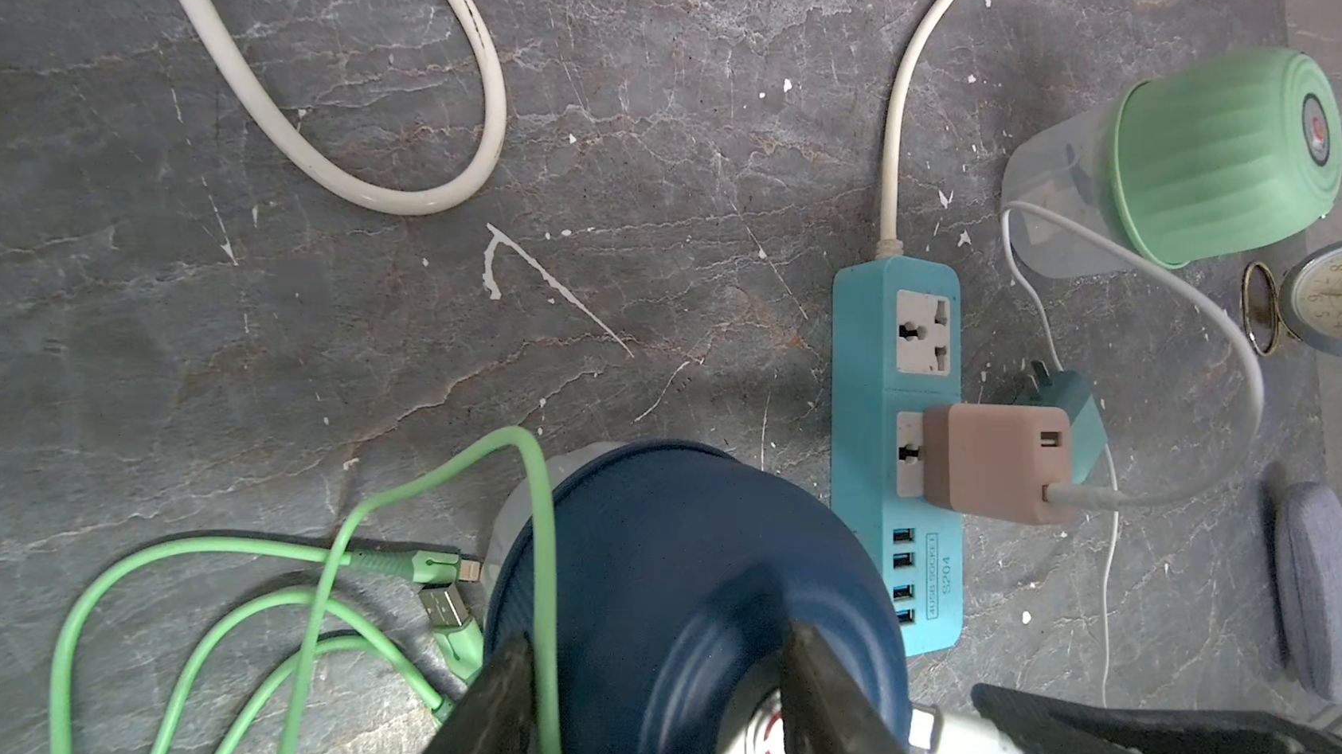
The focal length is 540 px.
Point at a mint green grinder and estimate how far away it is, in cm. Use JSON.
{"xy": [1199, 167], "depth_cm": 23.1}
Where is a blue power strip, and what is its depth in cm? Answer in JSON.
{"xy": [907, 532], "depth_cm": 22.6}
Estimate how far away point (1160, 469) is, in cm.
36.8
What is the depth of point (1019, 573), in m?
0.298
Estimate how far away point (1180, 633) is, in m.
0.367
